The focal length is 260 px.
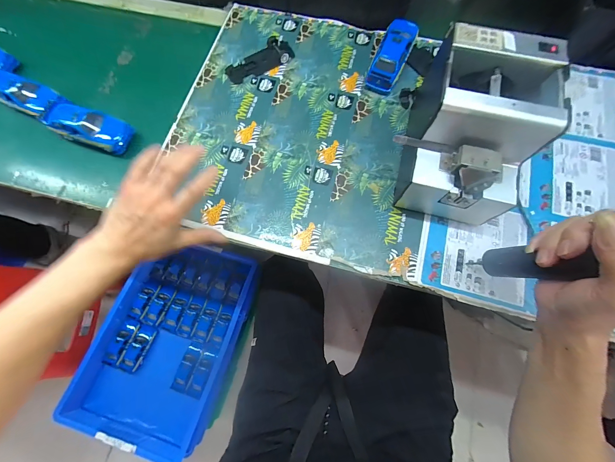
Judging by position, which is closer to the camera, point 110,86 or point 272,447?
point 272,447

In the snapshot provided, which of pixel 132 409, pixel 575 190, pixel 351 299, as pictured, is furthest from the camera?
pixel 351 299

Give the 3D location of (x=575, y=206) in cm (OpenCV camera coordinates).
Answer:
(39.5, -3.5, 39.0)

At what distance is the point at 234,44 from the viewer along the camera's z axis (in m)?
0.49

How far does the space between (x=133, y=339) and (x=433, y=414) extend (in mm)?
832

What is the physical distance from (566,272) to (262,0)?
0.63 meters

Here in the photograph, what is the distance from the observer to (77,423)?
70.5 centimetres

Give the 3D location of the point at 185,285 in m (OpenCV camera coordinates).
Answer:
(-0.403, 0.180, 0.872)

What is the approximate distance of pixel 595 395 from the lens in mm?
252

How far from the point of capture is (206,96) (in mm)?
461

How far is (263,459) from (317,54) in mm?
674

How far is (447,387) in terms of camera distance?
0.48 m

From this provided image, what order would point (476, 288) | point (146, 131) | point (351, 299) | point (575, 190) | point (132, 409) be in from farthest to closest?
point (351, 299)
point (132, 409)
point (146, 131)
point (575, 190)
point (476, 288)

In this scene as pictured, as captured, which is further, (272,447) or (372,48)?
(372,48)

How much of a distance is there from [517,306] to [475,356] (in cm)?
84.3

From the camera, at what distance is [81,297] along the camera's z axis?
28.9cm

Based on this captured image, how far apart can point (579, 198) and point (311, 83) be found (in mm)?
458

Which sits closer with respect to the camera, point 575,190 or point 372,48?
point 575,190

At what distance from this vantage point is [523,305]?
1.145 ft

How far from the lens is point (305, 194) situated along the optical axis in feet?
1.33

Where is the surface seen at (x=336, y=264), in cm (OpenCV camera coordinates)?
(4.1, 4.7, 37.1)

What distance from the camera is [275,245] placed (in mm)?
383

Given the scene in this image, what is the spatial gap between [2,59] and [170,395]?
84.7 centimetres
